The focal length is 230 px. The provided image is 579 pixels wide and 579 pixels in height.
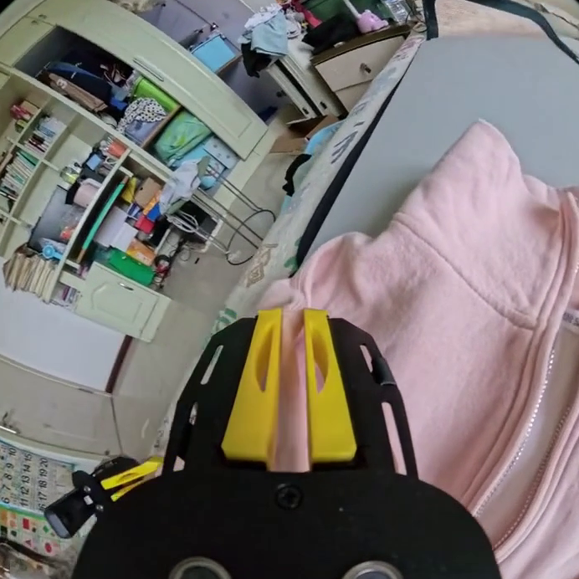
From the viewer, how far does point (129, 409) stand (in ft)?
5.265

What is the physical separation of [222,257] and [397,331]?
62.14 inches

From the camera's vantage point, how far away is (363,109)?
1.359 feet

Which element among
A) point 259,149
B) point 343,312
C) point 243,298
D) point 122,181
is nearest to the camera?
point 343,312

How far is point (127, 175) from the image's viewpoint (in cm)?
144.4

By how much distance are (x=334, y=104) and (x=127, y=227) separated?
186.6 centimetres

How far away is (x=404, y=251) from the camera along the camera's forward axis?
14.6cm

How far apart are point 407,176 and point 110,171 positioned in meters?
2.085

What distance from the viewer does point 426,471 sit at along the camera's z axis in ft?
0.322

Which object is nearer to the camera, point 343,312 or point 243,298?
point 343,312

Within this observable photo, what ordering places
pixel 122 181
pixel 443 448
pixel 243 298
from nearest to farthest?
pixel 443 448
pixel 243 298
pixel 122 181

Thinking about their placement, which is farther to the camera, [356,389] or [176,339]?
[176,339]

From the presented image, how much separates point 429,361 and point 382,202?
0.178 m

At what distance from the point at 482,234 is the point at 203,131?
2107mm

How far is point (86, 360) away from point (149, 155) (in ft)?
6.943

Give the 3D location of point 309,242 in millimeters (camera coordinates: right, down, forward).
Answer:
(25, -59, 289)

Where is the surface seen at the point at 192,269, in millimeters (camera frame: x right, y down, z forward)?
(-809, -173, 1851)

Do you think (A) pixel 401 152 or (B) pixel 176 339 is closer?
(A) pixel 401 152

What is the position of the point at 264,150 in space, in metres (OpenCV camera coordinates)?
(-0.231, -1.319, 2.012)

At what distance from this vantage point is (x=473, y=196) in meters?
0.127

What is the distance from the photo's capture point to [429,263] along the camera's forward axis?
0.135 meters

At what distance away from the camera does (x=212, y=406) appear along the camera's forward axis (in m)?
0.066

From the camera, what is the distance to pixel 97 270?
1.400 meters
